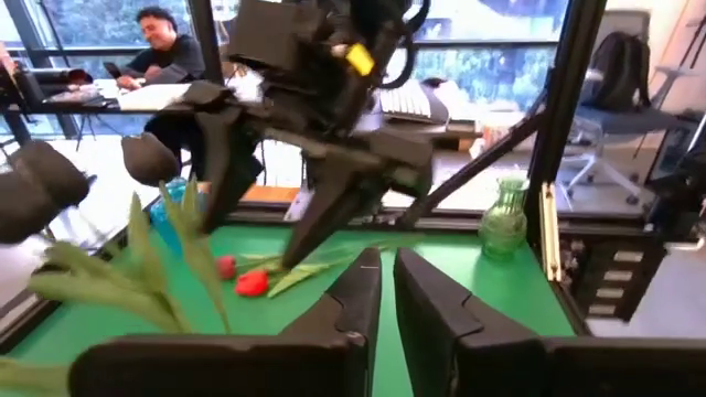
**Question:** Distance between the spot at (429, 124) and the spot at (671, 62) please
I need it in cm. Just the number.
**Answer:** 266.7

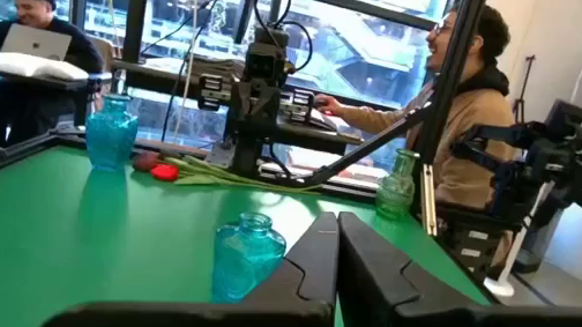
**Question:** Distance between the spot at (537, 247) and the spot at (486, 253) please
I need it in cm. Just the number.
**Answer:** 240.6

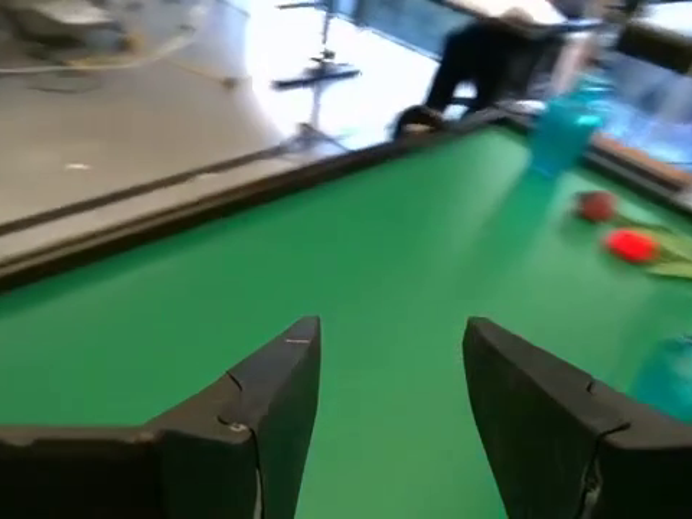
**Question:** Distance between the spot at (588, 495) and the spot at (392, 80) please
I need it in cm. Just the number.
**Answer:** 365.9

